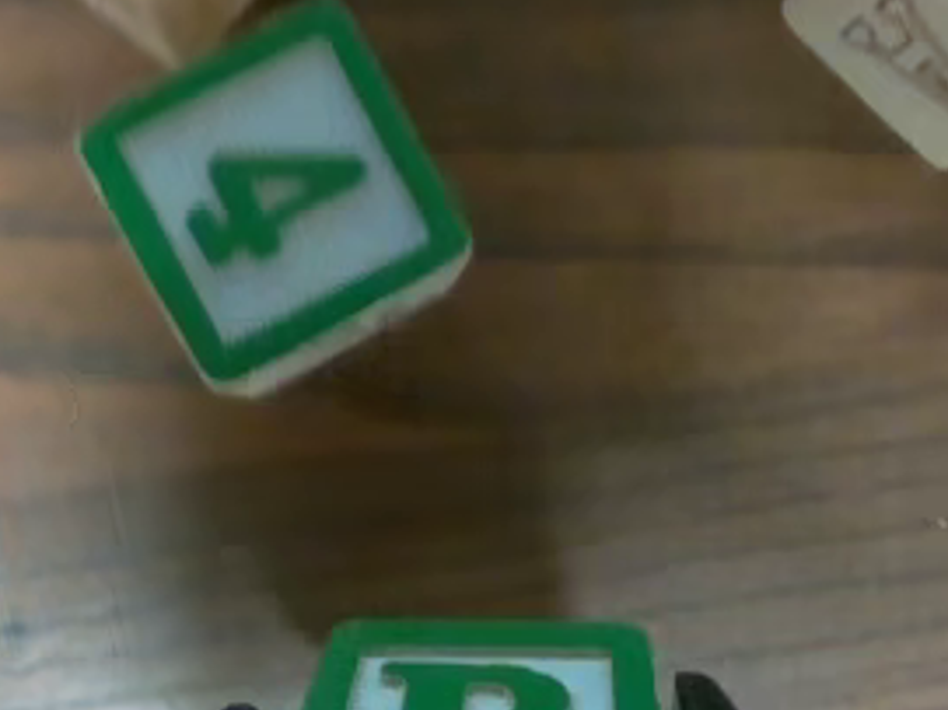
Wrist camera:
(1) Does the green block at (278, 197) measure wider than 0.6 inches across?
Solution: Yes.
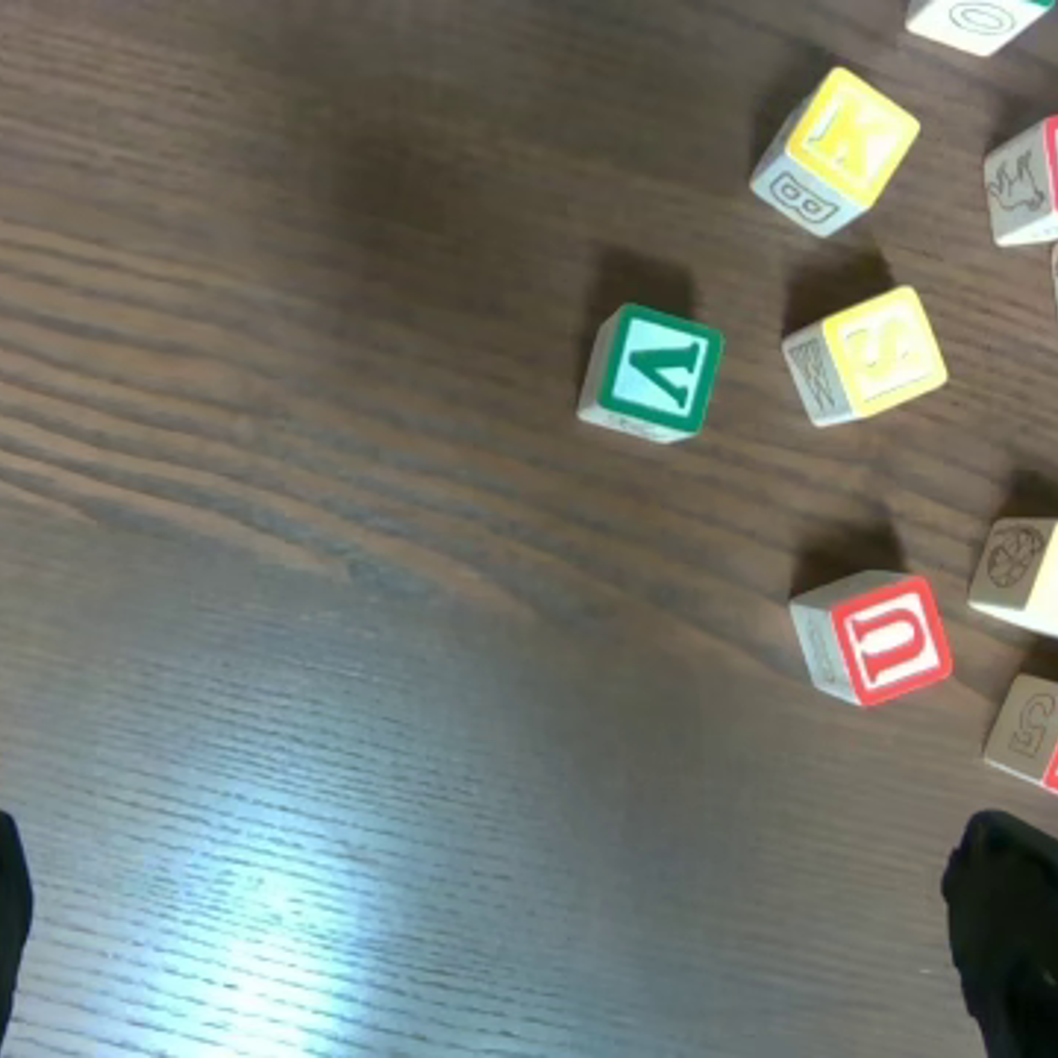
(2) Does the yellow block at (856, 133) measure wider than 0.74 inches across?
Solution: Yes.
